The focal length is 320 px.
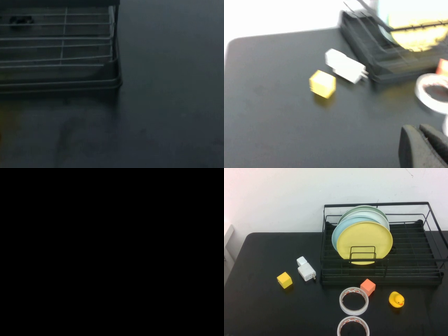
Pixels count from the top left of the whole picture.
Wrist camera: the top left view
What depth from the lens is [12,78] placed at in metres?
0.422

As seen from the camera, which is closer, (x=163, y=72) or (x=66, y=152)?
(x=66, y=152)

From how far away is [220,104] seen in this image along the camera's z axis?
1.339ft

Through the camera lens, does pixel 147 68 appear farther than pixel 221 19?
No

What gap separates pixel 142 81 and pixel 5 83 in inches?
7.13

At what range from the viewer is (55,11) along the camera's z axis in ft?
1.814

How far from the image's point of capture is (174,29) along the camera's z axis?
1.754 ft

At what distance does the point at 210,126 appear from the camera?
38.2 cm

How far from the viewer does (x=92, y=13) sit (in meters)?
0.543

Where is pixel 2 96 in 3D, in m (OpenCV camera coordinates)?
(-0.139, 0.015, 0.412)

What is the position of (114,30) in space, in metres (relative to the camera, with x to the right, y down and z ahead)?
(0.003, -0.070, 0.410)

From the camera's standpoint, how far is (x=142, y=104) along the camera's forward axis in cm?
40.7

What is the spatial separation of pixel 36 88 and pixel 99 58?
0.323 ft

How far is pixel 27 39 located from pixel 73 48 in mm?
71

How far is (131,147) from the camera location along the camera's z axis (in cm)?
35.7

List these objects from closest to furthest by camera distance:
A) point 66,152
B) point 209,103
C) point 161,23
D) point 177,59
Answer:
point 66,152 < point 209,103 < point 177,59 < point 161,23

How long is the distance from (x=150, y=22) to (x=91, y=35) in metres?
0.114

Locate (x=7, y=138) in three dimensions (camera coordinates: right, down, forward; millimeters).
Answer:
(-117, 61, 365)

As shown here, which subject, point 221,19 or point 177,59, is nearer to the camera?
point 177,59

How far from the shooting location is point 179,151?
35.4 cm

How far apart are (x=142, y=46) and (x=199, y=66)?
0.094m

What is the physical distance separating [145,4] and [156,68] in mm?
186

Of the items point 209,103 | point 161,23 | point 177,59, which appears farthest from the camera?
point 161,23
